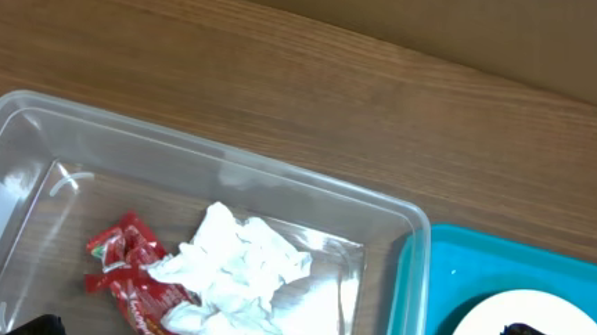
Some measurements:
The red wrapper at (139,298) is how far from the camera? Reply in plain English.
The picture puts the red wrapper at (139,298) at a depth of 32.7 cm.
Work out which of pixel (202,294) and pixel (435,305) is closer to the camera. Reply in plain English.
Comparing how far pixel (202,294) and pixel (435,305) are from the camera, the nearer is pixel (202,294).
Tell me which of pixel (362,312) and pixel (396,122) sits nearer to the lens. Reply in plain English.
Between pixel (362,312) and pixel (396,122), the one more in the foreground is pixel (362,312).
